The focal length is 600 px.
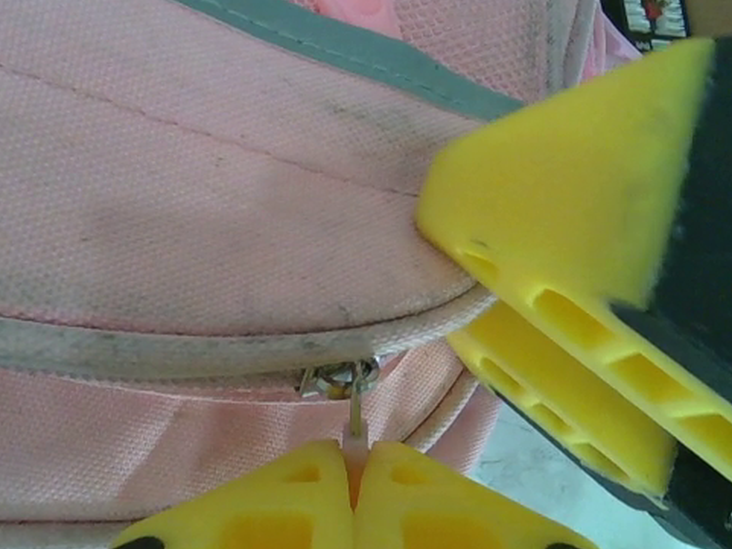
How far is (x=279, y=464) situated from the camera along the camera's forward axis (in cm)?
8.2

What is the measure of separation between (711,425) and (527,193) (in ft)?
0.12

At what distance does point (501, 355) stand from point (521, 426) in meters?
0.19

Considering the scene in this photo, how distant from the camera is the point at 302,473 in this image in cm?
8.0

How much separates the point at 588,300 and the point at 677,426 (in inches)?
0.96

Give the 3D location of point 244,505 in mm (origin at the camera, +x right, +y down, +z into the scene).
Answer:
(-15, 28, 71)

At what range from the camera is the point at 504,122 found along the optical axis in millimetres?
82

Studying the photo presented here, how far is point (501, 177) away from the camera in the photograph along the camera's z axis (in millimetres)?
79

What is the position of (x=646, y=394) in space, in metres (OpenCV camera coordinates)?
(0.035, 0.015, 0.076)

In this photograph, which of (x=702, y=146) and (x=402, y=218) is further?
(x=402, y=218)

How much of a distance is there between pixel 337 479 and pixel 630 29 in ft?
1.13

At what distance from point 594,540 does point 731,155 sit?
0.29 metres

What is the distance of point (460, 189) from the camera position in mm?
84

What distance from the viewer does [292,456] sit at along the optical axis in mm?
84

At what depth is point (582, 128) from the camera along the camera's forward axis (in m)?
0.07

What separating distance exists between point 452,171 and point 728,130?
34 mm

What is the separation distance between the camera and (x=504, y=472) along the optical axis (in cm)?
27.5

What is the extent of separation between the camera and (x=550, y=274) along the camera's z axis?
0.07 meters

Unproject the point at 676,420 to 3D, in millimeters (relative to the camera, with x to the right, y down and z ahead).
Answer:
(38, 18, 74)

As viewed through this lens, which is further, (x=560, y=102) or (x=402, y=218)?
(x=402, y=218)
